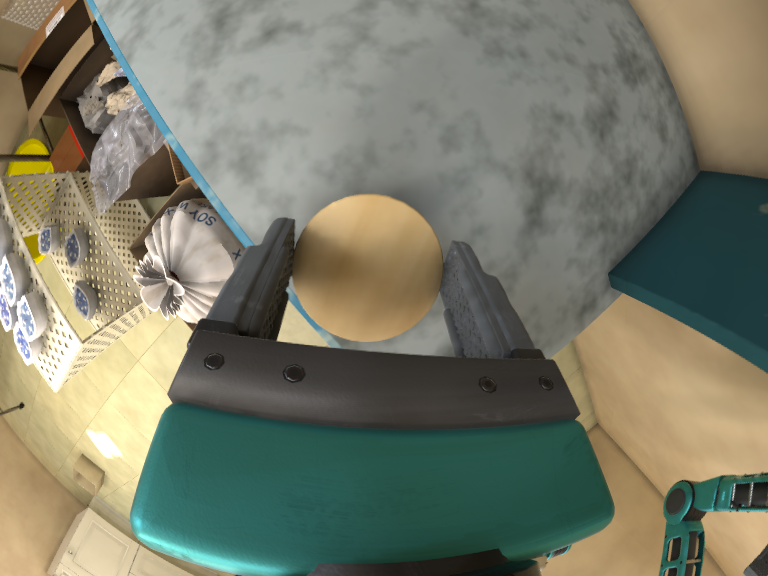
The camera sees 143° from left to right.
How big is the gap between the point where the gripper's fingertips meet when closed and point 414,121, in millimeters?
116

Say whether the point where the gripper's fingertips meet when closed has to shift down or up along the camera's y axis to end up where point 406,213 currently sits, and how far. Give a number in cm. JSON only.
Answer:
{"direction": "up", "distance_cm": 1.8}

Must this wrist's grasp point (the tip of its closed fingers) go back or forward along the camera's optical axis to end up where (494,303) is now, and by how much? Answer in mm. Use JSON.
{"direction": "back", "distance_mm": 42}

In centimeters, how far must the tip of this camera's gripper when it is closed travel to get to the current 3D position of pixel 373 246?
0.6

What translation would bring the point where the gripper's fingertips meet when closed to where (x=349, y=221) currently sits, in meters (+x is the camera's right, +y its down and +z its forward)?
(-0.010, -0.014, -0.010)

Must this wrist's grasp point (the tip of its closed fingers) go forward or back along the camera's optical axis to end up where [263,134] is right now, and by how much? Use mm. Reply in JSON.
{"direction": "forward", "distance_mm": 37}

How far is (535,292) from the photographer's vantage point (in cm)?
25.2

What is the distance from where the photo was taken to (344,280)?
5.95 inches

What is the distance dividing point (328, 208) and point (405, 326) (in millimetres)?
72

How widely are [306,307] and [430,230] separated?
7.3 centimetres

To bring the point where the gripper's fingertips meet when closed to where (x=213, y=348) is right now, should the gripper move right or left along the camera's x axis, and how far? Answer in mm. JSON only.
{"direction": "left", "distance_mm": 31}

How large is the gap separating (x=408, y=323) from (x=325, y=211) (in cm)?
7.2

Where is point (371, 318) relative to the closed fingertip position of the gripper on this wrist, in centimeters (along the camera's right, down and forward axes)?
(0.0, 3.3, 0.6)

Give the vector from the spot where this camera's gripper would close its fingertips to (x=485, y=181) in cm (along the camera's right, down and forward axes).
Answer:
(8.4, -6.4, 6.5)

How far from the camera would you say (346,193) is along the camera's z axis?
0.690 feet

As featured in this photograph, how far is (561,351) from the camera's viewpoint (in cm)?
115.0

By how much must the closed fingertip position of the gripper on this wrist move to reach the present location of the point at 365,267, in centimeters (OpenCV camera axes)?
(-0.3, 0.7, -0.2)

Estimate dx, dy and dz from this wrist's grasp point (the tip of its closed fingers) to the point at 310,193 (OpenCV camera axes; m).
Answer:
(-0.046, -0.050, 0.055)

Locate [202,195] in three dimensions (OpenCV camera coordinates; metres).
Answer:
(-0.532, -0.271, 0.765)

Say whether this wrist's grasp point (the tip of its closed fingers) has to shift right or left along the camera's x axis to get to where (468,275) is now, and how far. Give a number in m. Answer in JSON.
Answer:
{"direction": "right", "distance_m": 0.042}
